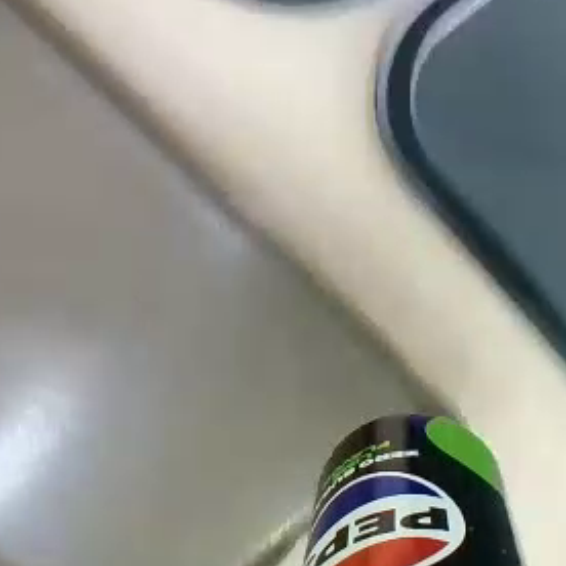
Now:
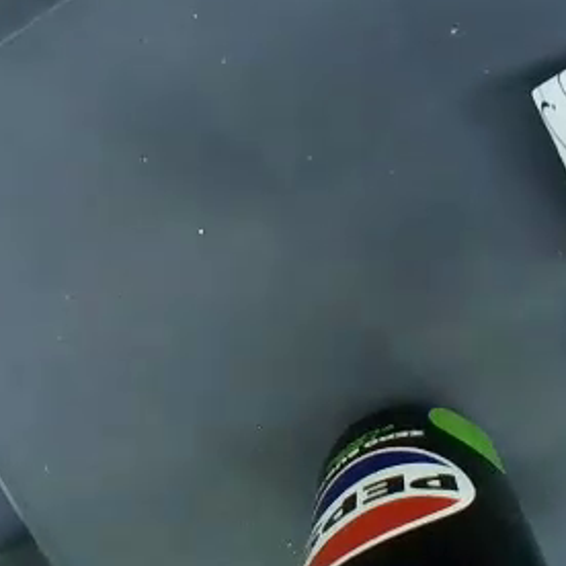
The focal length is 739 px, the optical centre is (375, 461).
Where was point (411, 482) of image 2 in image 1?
moved
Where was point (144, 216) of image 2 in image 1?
out of view
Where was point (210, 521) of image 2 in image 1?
out of view
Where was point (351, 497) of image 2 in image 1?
moved
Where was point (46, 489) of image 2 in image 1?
out of view
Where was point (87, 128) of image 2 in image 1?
out of view
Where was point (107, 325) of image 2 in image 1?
out of view
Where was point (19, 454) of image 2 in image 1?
out of view
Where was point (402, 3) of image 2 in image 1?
out of view
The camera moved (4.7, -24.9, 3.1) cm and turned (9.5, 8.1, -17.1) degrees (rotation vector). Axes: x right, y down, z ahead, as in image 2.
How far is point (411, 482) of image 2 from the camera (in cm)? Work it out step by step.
In image 1: it moved, so can't triangulate
Depth by eye ≈ 15.1 cm
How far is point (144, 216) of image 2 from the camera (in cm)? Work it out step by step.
In image 1: out of view, so can't triangulate
Depth by eye ≈ 18.4 cm
